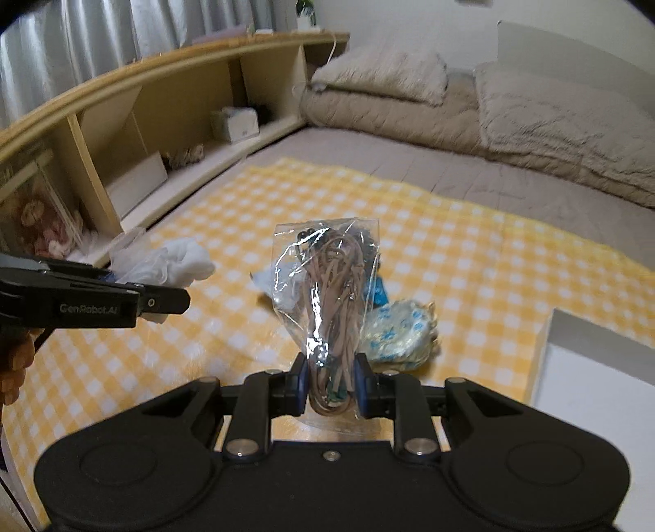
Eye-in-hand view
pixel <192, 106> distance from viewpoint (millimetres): 710
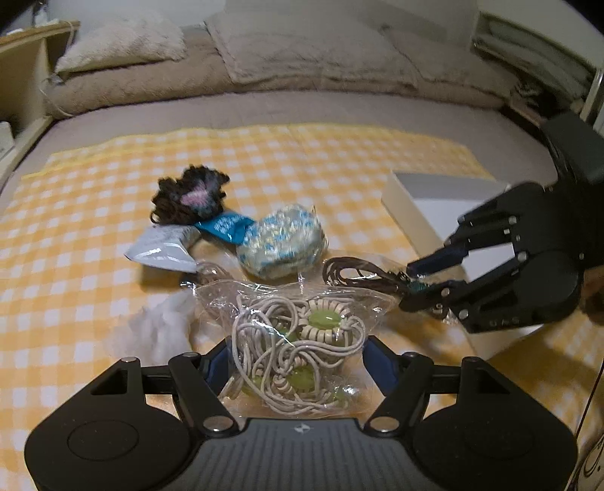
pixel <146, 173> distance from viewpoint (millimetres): 352
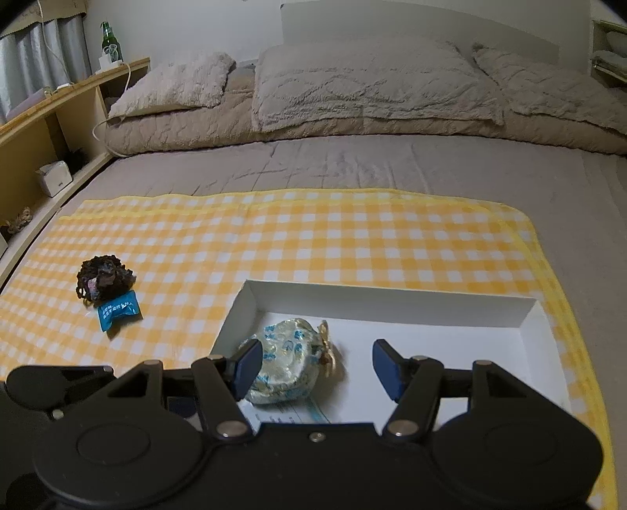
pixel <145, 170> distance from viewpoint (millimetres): 639
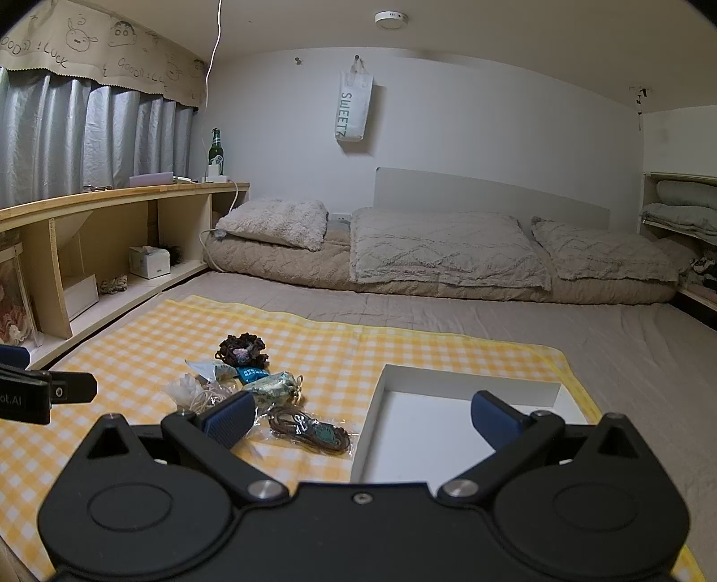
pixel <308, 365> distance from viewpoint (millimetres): 624
